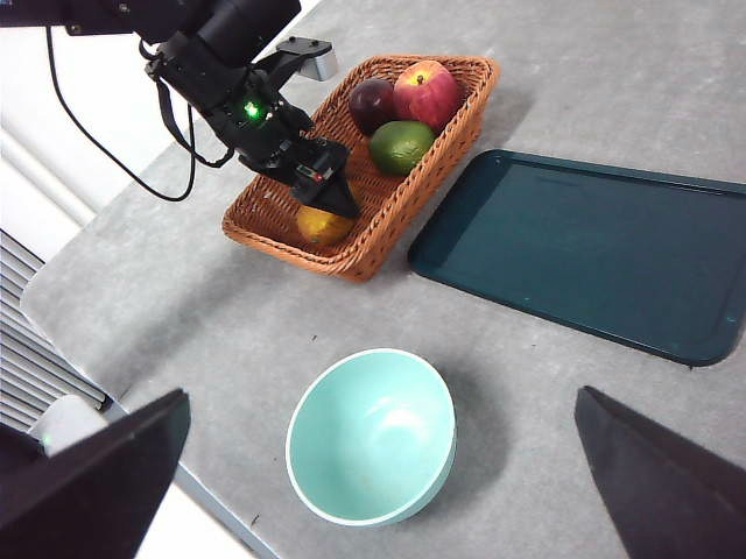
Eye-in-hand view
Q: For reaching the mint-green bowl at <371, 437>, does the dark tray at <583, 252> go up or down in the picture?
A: down
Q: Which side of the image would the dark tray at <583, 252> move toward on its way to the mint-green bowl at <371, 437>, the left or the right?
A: left
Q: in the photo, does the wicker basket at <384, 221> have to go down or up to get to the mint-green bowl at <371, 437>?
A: down
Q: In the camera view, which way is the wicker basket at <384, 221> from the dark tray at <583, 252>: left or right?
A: left
